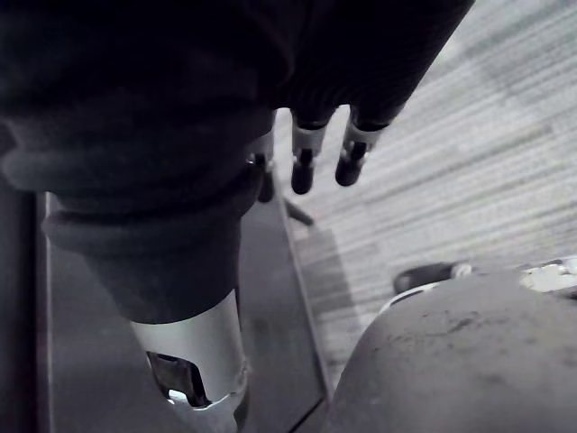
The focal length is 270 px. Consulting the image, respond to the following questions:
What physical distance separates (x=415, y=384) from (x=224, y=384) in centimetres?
7.6

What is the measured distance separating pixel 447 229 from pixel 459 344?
1.595 ft

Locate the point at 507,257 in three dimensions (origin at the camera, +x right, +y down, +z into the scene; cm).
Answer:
(39.3, 5.4, 47.8)

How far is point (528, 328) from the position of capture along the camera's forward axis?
11.1 centimetres

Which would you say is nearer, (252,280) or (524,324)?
(524,324)

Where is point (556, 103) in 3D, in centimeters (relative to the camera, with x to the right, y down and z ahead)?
(48.0, -21.7, 46.8)

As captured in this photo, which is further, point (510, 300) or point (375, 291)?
point (375, 291)

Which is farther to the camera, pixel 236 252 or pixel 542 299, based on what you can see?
pixel 542 299

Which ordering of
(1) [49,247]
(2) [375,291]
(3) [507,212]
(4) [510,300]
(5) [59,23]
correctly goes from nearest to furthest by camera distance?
(5) [59,23]
(4) [510,300]
(1) [49,247]
(3) [507,212]
(2) [375,291]

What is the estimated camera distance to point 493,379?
9.8cm

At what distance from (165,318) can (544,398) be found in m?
0.122

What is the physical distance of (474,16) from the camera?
22.22 inches

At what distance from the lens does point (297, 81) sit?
7.3 centimetres

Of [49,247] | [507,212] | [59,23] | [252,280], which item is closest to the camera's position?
[59,23]

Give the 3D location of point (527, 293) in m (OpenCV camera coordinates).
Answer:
(0.118, 0.032, 0.131)

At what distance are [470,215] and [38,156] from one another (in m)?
0.615

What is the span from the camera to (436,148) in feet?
1.857

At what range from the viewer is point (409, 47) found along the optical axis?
6.4cm

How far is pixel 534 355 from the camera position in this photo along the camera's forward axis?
10.0 cm

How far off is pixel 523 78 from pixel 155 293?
710 millimetres

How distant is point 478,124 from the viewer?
531 millimetres

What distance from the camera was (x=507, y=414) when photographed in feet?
0.287

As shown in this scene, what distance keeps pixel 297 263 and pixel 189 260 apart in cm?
42.2
